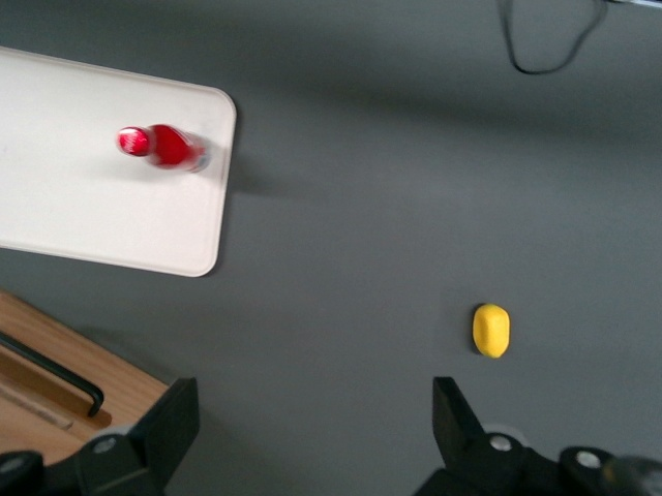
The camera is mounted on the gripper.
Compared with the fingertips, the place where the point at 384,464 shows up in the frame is lower.
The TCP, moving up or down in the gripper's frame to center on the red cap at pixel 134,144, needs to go 0.125 meters up.
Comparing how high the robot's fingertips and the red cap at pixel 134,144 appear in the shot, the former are lower.
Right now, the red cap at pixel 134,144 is 0.344 meters from the gripper tips.
